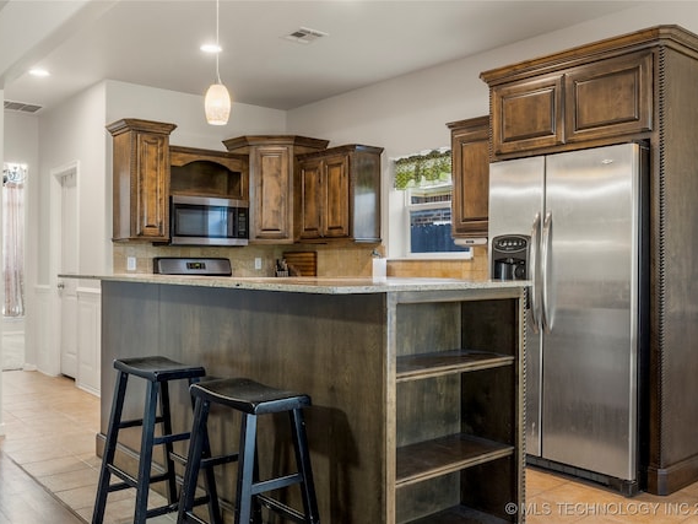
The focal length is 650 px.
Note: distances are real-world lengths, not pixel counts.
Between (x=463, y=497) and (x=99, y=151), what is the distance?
4404 millimetres

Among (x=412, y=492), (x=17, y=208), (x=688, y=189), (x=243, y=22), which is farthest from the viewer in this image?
(x=17, y=208)

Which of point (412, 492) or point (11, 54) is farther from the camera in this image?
point (11, 54)

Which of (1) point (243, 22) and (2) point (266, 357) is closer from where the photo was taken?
(2) point (266, 357)

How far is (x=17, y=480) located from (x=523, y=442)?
8.61 feet

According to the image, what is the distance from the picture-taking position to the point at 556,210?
3633mm

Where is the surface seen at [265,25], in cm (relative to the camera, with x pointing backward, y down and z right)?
(-431, -157, -55)

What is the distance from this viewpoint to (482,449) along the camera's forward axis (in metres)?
2.53

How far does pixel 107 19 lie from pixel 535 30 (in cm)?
284

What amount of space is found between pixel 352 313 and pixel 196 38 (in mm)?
3127

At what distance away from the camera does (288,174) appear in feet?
19.7

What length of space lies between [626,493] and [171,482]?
7.41ft

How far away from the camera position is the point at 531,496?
10.9 ft

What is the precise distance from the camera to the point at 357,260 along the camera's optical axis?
19.7 ft

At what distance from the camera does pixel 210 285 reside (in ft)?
7.99

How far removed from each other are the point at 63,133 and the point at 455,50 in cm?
394

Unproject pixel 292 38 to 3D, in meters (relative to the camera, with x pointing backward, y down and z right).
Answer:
(-4.56, -1.57, -0.40)

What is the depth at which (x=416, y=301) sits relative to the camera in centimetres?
221

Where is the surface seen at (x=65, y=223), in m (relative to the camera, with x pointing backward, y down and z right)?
(-6.73, -0.40, -2.95)

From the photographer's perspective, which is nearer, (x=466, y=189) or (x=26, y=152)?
(x=466, y=189)

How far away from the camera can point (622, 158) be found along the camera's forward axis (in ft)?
11.0

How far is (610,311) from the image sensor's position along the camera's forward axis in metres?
3.41

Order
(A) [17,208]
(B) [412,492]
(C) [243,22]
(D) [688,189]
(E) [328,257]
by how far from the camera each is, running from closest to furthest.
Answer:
(B) [412,492], (D) [688,189], (C) [243,22], (E) [328,257], (A) [17,208]
